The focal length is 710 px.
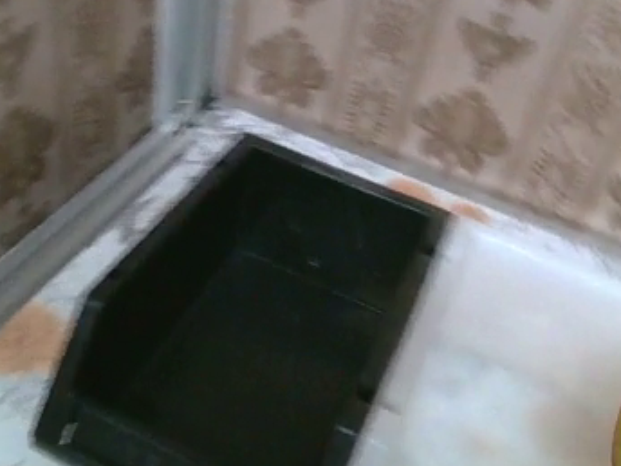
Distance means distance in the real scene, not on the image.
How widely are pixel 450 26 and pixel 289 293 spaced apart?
217 mm

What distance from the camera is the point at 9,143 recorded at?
1.358 ft

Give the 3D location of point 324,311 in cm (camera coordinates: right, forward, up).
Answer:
(0.7, 40.0, -4.3)

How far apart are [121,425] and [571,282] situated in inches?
8.48

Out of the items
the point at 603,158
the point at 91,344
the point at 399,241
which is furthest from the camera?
the point at 603,158

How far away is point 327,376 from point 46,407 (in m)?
0.144

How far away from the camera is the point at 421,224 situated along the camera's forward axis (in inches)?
14.16

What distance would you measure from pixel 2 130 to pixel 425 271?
0.260 metres

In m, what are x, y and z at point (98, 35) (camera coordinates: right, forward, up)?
(-0.143, 0.454, 0.133)

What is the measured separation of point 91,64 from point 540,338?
1.066 feet

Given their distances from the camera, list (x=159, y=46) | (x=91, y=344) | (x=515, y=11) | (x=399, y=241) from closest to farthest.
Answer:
(x=91, y=344)
(x=399, y=241)
(x=515, y=11)
(x=159, y=46)

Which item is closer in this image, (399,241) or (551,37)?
(399,241)

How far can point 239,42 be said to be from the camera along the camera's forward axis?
0.553m

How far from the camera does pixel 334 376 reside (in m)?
0.370

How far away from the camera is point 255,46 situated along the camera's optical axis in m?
0.549

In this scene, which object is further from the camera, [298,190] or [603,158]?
[603,158]

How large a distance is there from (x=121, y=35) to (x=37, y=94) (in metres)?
0.089

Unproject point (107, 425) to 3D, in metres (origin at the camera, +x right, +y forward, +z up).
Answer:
(-0.081, 0.281, -0.076)

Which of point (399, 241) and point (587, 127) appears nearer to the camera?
point (399, 241)

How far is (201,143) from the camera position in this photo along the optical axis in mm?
497

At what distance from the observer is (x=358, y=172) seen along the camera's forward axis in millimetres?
502

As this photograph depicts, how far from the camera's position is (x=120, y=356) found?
31.8cm

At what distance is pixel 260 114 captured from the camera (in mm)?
556
